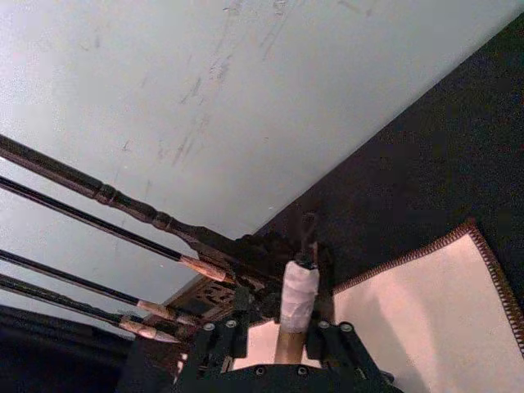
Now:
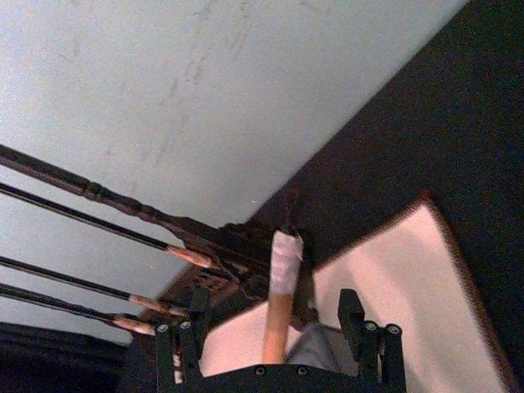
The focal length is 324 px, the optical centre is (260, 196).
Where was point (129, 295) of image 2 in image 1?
[137, 300]
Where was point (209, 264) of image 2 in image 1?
[223, 278]
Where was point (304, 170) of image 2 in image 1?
[327, 180]
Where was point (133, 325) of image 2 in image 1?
[138, 329]
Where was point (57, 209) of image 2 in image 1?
[66, 210]
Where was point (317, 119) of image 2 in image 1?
[345, 127]
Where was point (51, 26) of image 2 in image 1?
[73, 15]
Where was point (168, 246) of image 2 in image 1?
[181, 257]
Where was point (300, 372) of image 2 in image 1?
on the gripper
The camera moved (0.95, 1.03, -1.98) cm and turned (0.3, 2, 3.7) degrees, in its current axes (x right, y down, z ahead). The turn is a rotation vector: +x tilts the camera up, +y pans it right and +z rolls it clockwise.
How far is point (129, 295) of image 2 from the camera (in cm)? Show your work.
Same point in image 1: (137, 300)
Lens distortion: small
Without the rotation = (137, 300) rotated by (-0.3, -2, -3.7) degrees = (131, 312)
Disparity in y = 312 - 295 = 17 px
Pixels from centre = 312 - 196 = 116 px
Depth = (focal length * move down - pixels from centre * move ahead) / disparity = (324 * 1.03 - 116 * (-1.98)) / 17 = (333.72 - (-229.68)) / 17 = 563.4 / 17 = 33.1 cm
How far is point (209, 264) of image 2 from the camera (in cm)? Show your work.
Same point in image 1: (223, 278)
Lens distortion: small
Without the rotation = (223, 278) rotated by (-0.3, -2, -3.7) degrees = (217, 283)
Disparity in y = 283 - 264 = 19 px
Pixels from centre = 283 - 196 = 87 px
Depth = (focal length * move down - pixels from centre * move ahead) / disparity = (324 * 1.03 - 87 * (-1.98)) / 19 = (333.72 - (-172.26)) / 19 = 505.98 / 19 = 26.6 cm
